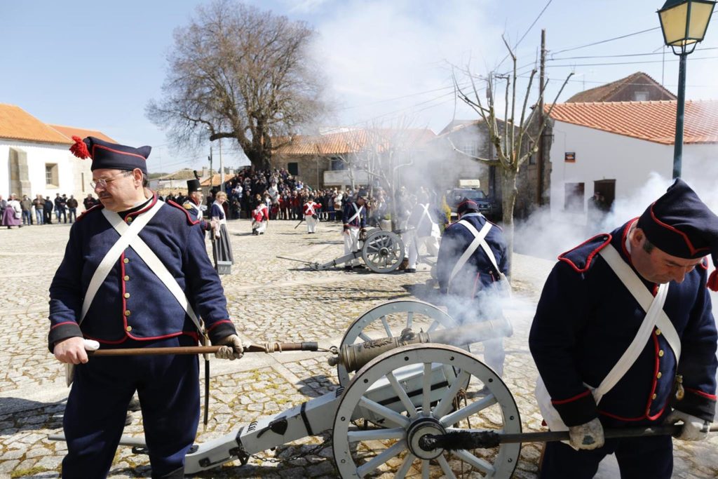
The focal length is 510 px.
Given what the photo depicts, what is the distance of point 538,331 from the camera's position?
1876 mm

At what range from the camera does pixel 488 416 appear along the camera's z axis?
3.56 m

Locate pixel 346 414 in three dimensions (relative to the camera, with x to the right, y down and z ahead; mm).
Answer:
(-57, 818, 2389)

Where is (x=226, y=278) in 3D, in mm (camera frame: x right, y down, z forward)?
(-2482, 733, 9523)

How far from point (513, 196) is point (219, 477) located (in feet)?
22.7

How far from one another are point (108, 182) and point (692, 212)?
2300mm

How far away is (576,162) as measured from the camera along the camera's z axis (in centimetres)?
2042

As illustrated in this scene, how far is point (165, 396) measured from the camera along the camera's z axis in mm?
2252

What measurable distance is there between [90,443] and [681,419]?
7.74 feet

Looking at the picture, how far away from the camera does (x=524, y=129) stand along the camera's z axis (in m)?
8.41

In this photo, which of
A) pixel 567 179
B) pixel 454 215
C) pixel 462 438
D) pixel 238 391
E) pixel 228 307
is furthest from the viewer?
pixel 567 179

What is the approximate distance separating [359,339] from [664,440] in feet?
12.2

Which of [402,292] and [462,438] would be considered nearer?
[462,438]

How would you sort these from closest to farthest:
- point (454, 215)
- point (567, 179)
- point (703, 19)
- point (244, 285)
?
point (703, 19), point (244, 285), point (454, 215), point (567, 179)

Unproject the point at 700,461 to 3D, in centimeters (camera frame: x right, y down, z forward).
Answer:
(199, 130, 297)

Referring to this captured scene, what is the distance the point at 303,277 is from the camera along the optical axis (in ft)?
31.6

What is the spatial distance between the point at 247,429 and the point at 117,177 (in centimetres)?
149

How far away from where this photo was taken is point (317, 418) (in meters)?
2.71

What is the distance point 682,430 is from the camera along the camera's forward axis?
1.93m

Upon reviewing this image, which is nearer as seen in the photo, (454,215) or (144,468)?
(144,468)

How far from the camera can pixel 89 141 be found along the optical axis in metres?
2.31

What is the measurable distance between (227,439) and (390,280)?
649 centimetres

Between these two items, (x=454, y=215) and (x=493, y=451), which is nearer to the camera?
(x=493, y=451)
